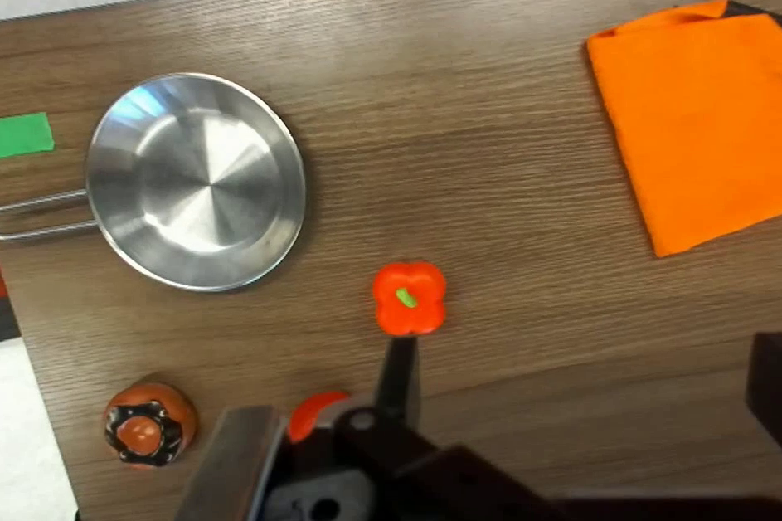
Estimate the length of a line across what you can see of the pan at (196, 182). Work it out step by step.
Actual size ≈ 12.6 cm
Edge pixels: (131, 265), (182, 73)
Size in the image = √((182 - 131)² + (265 - 73)²) = 199 px
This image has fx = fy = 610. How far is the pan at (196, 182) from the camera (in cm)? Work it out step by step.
Depth = focal length · actual size / size in the image = 610 · 12.6 / 199 = 38.6 cm
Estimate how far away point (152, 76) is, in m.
0.387
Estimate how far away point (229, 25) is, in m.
0.382
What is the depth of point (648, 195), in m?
0.412
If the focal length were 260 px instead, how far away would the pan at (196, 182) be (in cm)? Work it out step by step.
Depth = focal length · actual size / size in the image = 260 · 12.6 / 199 = 16.5 cm
